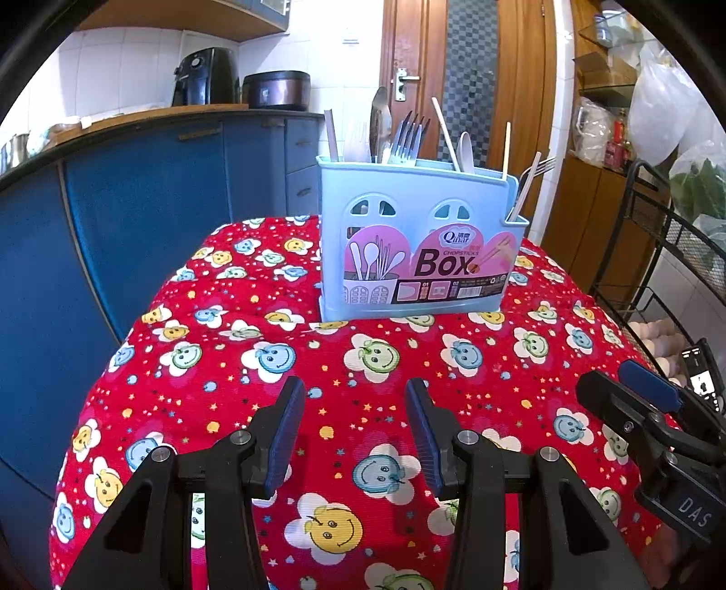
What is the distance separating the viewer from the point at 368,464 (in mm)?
145

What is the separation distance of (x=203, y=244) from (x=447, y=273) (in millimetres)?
369

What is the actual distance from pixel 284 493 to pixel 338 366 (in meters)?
0.096

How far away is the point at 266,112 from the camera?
0.702 m

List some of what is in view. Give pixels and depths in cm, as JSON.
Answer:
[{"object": "red smiley tablecloth", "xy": [226, 363], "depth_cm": 18.6}, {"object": "blue box", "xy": [415, 253], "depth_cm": 20.4}]

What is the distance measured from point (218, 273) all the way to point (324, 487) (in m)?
0.284

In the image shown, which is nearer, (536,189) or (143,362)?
(143,362)

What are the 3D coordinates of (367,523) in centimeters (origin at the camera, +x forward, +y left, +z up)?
(11.5, -0.5, -11.0)

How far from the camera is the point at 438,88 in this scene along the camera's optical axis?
0.960 meters

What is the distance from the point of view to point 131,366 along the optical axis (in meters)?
0.173

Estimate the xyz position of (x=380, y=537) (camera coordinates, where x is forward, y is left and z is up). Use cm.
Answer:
(10.9, -1.2, -11.6)

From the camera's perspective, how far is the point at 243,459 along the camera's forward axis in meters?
0.068

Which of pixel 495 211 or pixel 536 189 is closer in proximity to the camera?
pixel 495 211

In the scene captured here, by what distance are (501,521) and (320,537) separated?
10.6cm

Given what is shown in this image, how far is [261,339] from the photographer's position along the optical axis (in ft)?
0.708

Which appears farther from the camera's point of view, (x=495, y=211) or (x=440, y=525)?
(x=495, y=211)

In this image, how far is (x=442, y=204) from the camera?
0.187m

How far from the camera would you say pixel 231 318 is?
0.248m
